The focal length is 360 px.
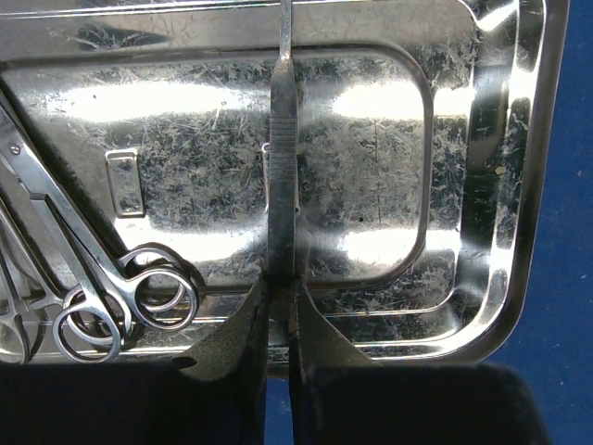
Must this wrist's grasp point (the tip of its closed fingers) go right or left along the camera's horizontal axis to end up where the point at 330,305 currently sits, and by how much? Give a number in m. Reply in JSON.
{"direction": "right", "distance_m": 0.020}

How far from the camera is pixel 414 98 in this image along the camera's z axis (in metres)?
0.128

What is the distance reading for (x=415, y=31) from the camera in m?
0.122

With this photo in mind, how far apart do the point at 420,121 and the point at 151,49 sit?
0.098 meters

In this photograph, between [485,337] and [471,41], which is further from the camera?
[485,337]

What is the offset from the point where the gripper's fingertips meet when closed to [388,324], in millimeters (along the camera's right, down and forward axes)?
(45, 18, 4)

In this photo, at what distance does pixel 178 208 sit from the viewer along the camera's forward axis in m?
0.140

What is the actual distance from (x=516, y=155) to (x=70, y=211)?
16.8 cm

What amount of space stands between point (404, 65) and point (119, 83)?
101 millimetres

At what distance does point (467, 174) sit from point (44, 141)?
0.522 ft

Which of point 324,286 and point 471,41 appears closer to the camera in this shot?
point 471,41

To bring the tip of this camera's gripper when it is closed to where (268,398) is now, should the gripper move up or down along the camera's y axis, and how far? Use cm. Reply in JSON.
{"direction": "down", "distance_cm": 5.4}

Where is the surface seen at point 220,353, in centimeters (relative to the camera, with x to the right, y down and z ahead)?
(-1.8, 2.8, 7.9)

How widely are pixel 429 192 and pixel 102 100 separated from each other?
12.5cm

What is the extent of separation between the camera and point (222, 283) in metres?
0.148

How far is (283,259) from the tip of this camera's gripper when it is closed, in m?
0.020

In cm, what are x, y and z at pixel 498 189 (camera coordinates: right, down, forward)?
(7.4, -1.4, 13.5)

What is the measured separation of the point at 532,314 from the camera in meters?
0.151

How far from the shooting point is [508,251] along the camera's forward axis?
14.1 cm

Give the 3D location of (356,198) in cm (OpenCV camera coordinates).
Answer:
(2.1, -1.0, 13.9)

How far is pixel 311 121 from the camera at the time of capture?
0.131 metres

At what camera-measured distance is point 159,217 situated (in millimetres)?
141

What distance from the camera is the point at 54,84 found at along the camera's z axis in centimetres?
12.8
